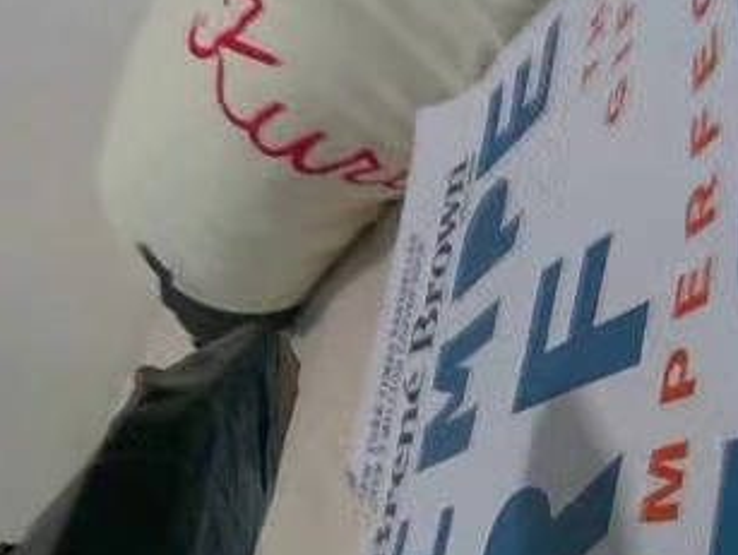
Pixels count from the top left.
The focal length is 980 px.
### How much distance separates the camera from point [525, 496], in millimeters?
roughly 151 mm

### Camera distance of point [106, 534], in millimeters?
roughly 75 mm

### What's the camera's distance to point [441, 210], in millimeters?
roughly 256 mm

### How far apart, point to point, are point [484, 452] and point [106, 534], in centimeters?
roughly 10.9 cm

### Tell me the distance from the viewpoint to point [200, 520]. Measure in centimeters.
roughly 8.0 cm

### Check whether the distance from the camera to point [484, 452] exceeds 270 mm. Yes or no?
no

